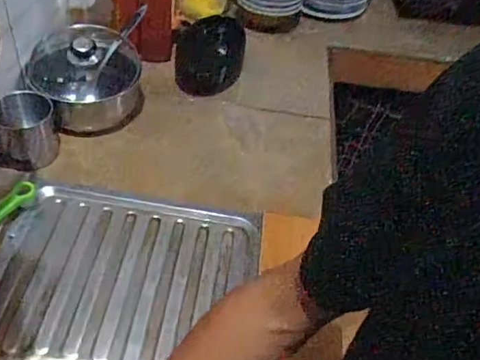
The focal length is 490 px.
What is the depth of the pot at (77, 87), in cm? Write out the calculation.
Edges: (22, 77), (140, 77)
Real size ~ 23.2 cm
Apparent size = 140 - 22 = 118 px
Depth = focal length * real size / apparent size = 490 * 23.2 / 118 = 96.3 cm
